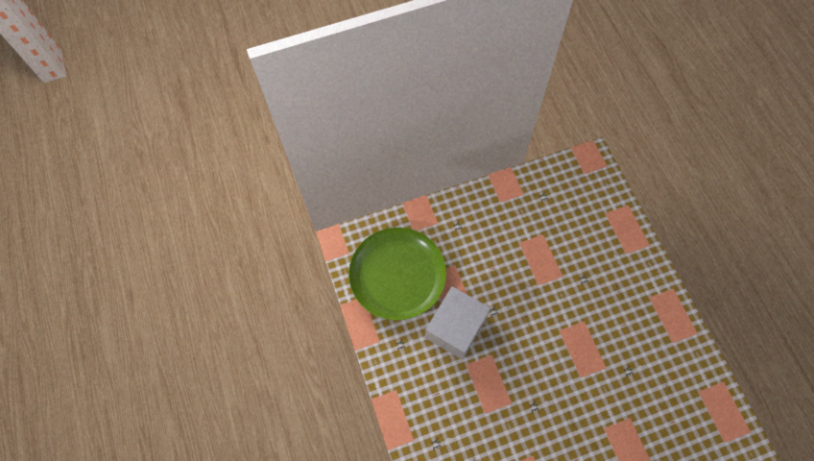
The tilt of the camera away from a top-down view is 23 degrees.
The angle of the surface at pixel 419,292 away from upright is 90 degrees.
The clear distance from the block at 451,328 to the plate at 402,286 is 1.4 cm.
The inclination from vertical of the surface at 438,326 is 90 degrees.
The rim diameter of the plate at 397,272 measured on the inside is 18.0 cm.
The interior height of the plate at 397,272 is 2.2 cm.
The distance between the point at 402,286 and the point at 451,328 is 14.3 cm.
